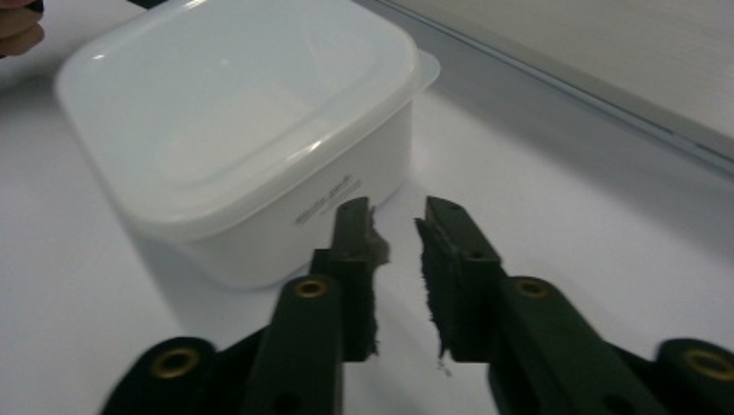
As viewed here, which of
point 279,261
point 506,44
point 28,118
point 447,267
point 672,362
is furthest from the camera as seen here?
point 28,118

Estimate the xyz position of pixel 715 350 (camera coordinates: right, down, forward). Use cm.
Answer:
(5.5, 2.2, 5.8)

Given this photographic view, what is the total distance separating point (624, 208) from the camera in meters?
0.156

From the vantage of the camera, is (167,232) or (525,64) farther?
(525,64)

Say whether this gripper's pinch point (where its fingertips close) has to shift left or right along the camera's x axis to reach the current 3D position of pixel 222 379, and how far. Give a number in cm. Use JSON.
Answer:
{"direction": "left", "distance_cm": 3.1}

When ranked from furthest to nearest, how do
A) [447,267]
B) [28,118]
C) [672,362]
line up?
[28,118] → [447,267] → [672,362]

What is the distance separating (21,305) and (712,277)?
0.283 m

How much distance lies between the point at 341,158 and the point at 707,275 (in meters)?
0.141

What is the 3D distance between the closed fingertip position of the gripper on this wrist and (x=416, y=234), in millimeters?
51

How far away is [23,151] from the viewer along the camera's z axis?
0.223 metres

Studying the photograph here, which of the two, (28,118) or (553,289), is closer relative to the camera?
(553,289)

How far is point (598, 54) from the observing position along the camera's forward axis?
0.615 feet

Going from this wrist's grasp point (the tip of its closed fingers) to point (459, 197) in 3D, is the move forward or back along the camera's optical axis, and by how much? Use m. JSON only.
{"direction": "forward", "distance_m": 0.057}

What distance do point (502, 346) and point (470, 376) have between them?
0.068 meters

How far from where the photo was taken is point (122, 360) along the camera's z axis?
14.8 centimetres

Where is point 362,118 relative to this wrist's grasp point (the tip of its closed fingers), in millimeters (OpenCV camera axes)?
(-10, -35, 0)

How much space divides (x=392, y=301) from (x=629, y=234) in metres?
0.099

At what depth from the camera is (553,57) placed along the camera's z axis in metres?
0.190

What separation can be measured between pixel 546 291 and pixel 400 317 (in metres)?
0.081

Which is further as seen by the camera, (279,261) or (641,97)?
(641,97)

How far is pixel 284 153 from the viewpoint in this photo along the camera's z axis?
10.6 cm

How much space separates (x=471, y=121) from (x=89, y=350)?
200 mm

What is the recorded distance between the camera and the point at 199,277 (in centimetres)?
16.4

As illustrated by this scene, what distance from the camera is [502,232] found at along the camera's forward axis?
15.7 centimetres

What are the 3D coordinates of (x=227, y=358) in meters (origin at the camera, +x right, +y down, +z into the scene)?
(-0.023, 0.025, 0.061)

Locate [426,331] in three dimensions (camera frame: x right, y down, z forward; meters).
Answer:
(0.023, 0.046, 0.139)

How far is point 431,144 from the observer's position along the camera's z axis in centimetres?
18.8
